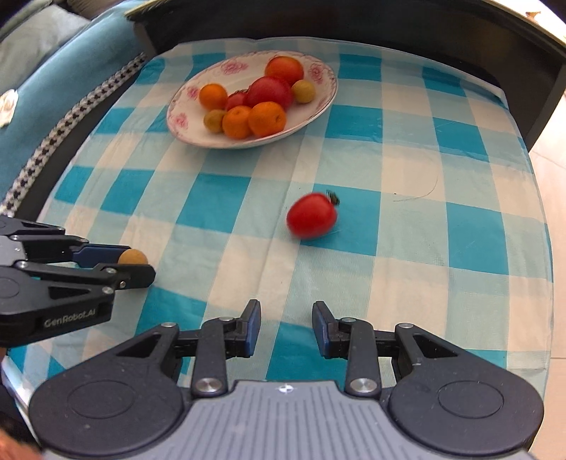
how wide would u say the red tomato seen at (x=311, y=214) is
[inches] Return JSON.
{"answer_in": 1.4}
